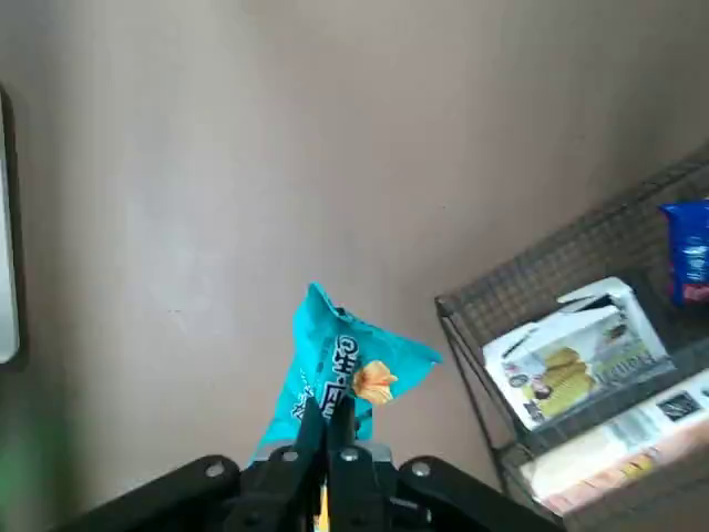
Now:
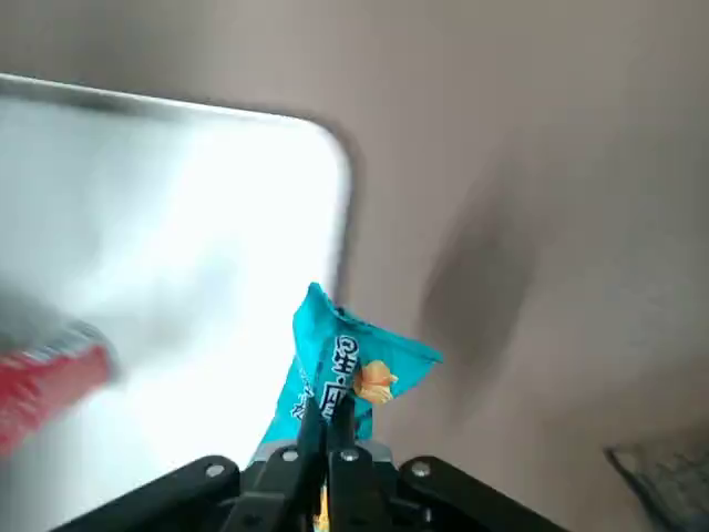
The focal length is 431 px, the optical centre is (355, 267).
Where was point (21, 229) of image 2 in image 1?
[98, 207]
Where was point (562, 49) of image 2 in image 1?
[378, 76]
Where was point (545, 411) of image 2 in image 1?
[404, 281]
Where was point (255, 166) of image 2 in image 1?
[226, 156]
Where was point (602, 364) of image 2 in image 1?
[430, 248]
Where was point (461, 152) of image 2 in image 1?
[335, 136]
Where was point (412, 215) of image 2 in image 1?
[314, 174]
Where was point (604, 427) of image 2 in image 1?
[438, 286]
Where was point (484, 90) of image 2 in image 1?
[342, 101]
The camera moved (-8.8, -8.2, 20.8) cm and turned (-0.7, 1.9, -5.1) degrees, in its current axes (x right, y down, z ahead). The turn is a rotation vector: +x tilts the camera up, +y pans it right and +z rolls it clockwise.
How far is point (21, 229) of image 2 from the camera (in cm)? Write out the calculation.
Match in image 1: (98, 207)
Lens distortion: small
Without the rotation = (98, 207) rotated by (0.7, -1.9, 5.1) degrees = (84, 177)
Parallax in x = 84 − 21 = 63 px
Pixels from centre = 84 − 355 = -271 px
Depth = (focal length × move right − pixels from centre × move ahead) / parallax = (431 × (-8.8) − (-271) × 20.8) / 63 = (-3792.8 − (-5636.8)) / 63 = 1844 / 63 = 29.3 cm
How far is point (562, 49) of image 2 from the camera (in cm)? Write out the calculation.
Match in image 1: (378, 76)
Lens distortion: small
Without the rotation = (378, 76) rotated by (0.7, -1.9, 5.1) degrees = (381, 72)
Parallax in x = 381 − 562 = -181 px
Pixels from centre = 381 − 355 = 26 px
Depth = (focal length × move right − pixels from centre × move ahead) / parallax = (431 × (-8.8) − 26 × 20.8) / (-181) = (-3792.8 − 540.8) / (-181) = -4333.6 / (-181) = 23.9 cm
